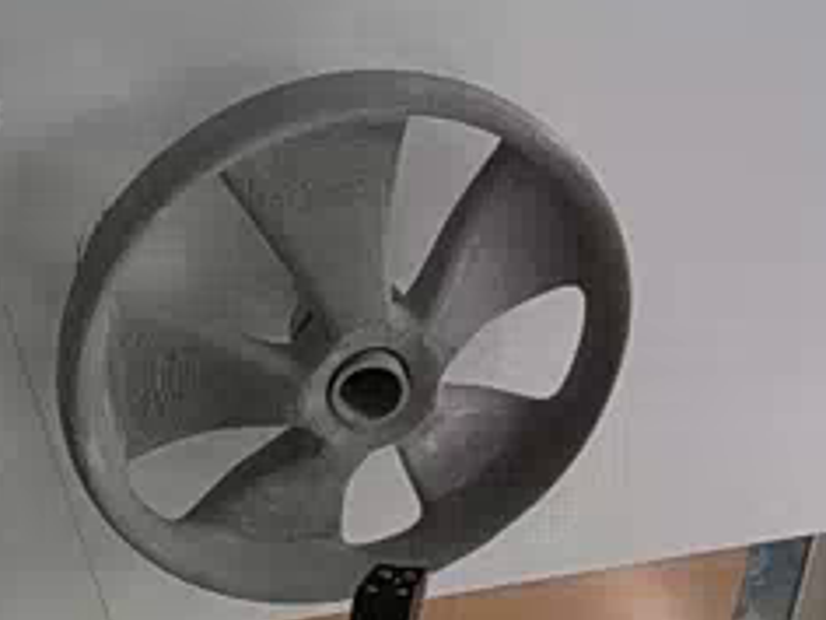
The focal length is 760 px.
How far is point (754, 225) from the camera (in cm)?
47.6
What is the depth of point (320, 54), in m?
0.399
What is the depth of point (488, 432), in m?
0.437
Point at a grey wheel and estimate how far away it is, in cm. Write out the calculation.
Position in the image: (351, 411)
Edges: (64, 422), (620, 243)
Size in pixels = √((620 − 64)² + (422 − 243)²) = 584 px
True size ≈ 26.2 cm
Distance from the camera = focal length × true size ÷ size in pixels = 760 × 26.2 ÷ 584 = 34.1 cm
